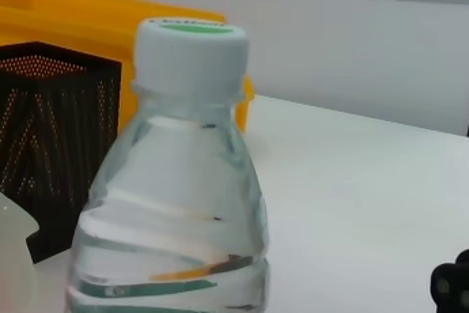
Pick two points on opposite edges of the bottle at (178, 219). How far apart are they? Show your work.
Real size ≈ 5.2 cm
Edge pixels: (81, 215), (265, 223)
Size in the image = √((265 - 81)² + (223 - 215)²) = 184 px
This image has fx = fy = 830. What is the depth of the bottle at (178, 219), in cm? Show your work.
Distance = focal length × real size / size in the image = 830 × 5.2 / 184 = 23.5 cm
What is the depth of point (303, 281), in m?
0.485
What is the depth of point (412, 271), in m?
0.514
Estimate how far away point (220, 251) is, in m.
0.222
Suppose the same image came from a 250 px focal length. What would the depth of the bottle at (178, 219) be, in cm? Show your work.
Distance = focal length × real size / size in the image = 250 × 5.2 / 184 = 7.1 cm
